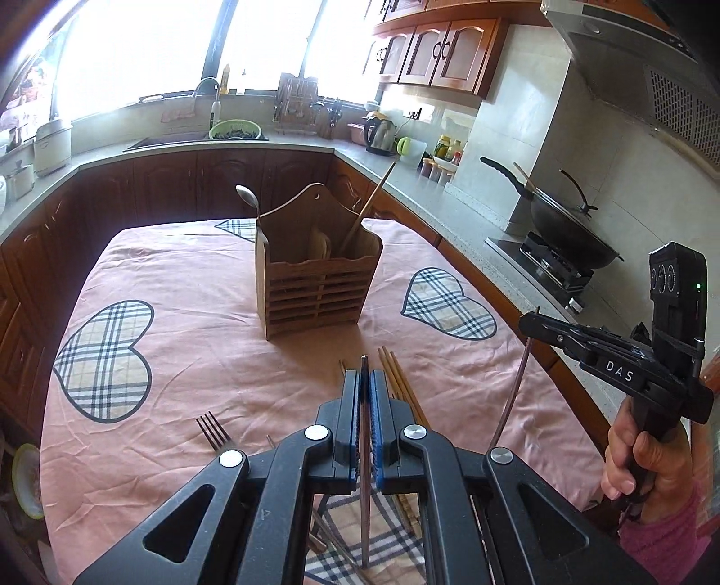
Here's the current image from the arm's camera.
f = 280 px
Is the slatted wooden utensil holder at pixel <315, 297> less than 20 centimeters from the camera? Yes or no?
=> no
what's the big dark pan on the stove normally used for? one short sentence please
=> it's normally used for stir-frying and cooking food over high heat.
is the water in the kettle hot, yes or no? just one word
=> unknown
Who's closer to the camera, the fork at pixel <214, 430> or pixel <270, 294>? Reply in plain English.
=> The fork at pixel <214, 430>, by the look of it.
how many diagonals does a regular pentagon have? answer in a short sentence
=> a regular pentagon has five diagonals.
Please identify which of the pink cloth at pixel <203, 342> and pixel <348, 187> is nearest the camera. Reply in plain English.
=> Should be the pink cloth at pixel <203, 342>.
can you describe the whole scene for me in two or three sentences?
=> this is a bright kitchen with wooden cabinets and a counter running around the room under the windows. in the middle is a table with a pink cloth decorated with plaid hearts, holding a wooden utensil holder, chopsticks and a fork. a black gripper reaches in from the bottom, and a hand on the right is holding another black device.
